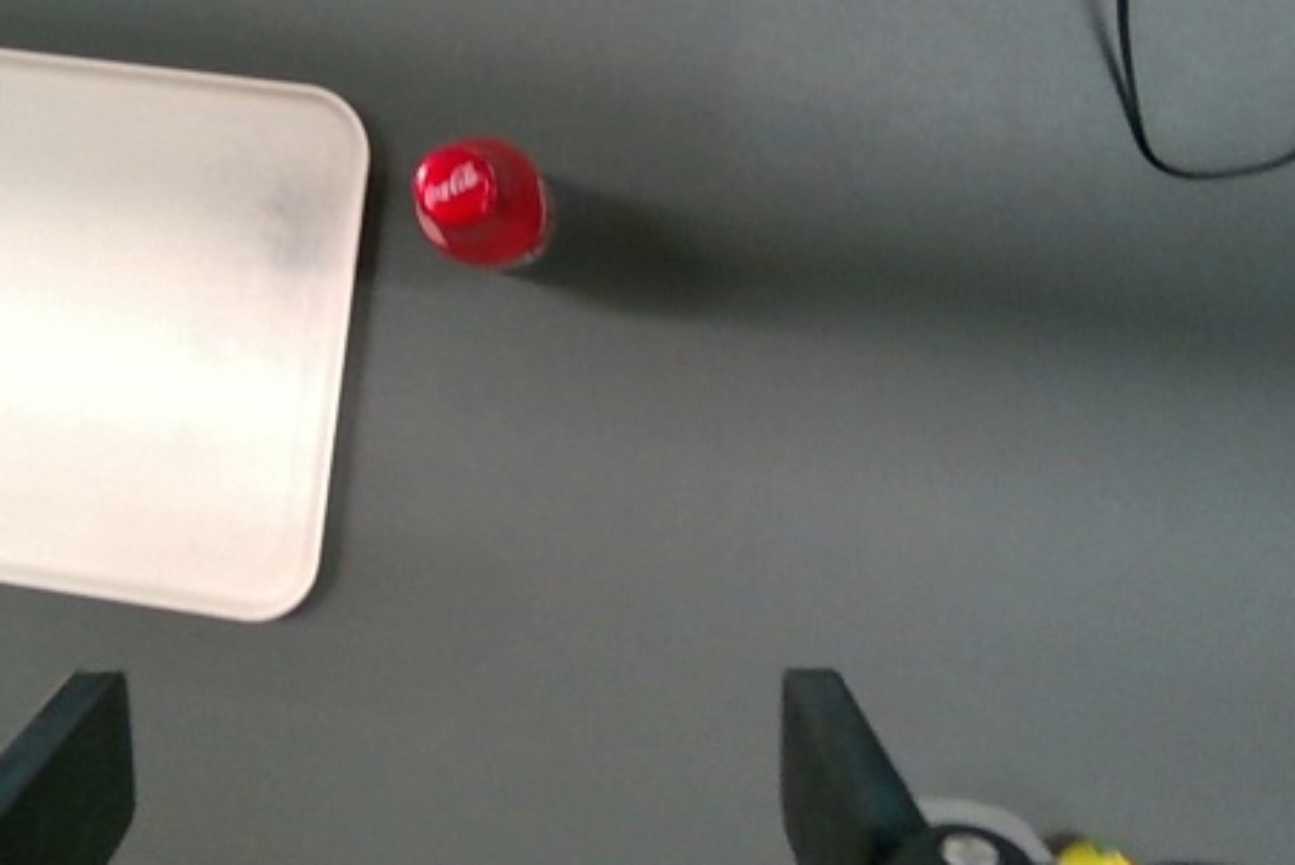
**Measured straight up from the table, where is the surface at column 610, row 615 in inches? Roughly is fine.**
0

